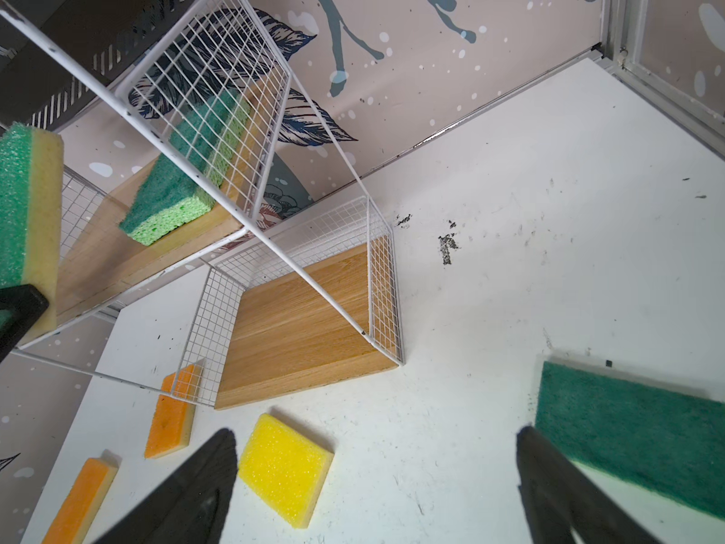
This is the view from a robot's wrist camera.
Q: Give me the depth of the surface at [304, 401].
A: 0.402 metres
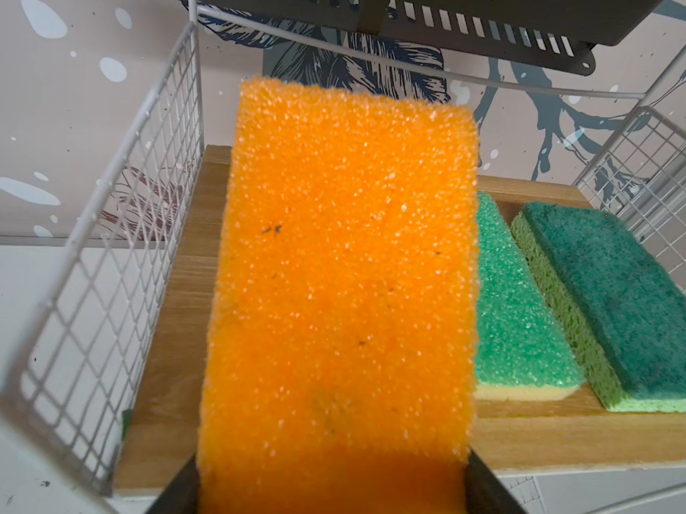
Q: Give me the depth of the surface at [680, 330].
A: 0.176 metres
